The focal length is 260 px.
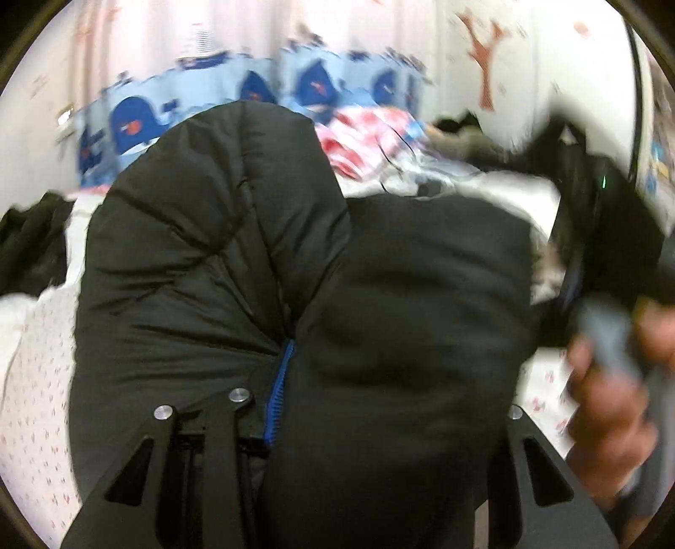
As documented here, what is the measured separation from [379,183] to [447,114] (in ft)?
3.78

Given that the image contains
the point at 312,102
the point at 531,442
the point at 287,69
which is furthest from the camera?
the point at 312,102

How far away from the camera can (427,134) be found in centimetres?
84.1

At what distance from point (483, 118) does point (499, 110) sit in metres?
0.12

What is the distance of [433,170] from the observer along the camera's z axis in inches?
26.36

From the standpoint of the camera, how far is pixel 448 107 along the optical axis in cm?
124.4

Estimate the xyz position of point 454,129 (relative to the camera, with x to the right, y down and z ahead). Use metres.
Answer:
(0.631, -0.843, 1.130)

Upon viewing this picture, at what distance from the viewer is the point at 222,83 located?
27.88 inches

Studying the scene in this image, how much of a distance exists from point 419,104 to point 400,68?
26.5 centimetres

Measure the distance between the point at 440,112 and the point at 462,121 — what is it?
0.834 ft

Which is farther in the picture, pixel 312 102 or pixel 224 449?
pixel 312 102

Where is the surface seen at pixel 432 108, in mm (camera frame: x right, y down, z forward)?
(581, -1086, 1264)

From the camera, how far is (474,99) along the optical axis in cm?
105.3

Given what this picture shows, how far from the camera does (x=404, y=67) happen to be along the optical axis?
38.42 inches

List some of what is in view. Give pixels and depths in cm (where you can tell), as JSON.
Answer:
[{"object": "curtain", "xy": [139, 123]}, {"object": "bed sheet", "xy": [38, 401]}, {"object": "red-and-white cloth", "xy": [359, 144], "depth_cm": 72.5}, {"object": "large black puffer jacket", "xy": [262, 270]}]

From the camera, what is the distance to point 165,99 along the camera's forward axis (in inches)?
24.57

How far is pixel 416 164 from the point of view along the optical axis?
2.397 ft

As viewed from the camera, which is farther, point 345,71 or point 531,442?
point 345,71
